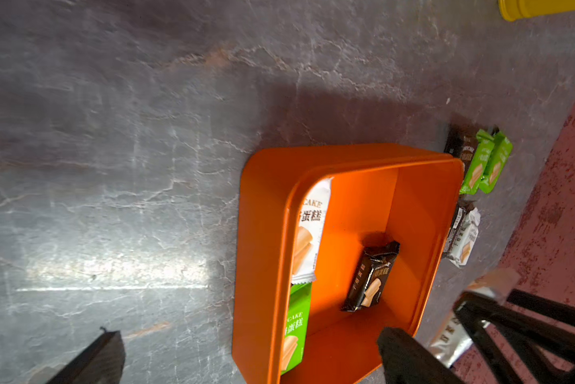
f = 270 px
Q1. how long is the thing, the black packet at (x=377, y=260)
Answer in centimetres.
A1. about 6.7 centimetres

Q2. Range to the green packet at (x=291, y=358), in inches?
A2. about 8.7 inches

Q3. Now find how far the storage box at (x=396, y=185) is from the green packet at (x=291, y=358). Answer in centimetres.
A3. about 18.6 centimetres

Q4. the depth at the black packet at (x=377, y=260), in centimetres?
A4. about 27.2 centimetres

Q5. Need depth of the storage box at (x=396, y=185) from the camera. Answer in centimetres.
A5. about 28.1 centimetres

